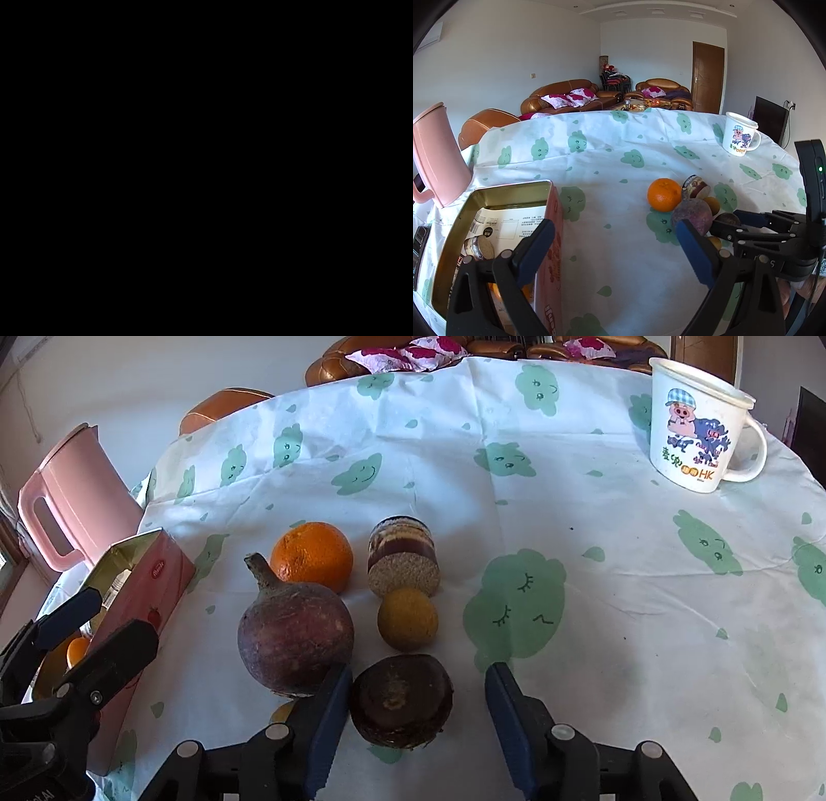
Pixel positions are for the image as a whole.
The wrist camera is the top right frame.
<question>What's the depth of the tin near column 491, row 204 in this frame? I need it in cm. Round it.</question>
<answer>19 centimeters from the camera.</answer>
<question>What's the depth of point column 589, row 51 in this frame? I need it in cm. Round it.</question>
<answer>313 centimeters from the camera.</answer>
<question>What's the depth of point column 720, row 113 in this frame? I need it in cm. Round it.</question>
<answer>340 centimeters from the camera.</answer>
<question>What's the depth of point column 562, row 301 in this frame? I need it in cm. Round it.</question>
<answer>11 centimeters from the camera.</answer>
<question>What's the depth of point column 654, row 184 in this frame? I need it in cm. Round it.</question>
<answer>20 centimeters from the camera.</answer>
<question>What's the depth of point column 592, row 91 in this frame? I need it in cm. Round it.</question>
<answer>316 centimeters from the camera.</answer>
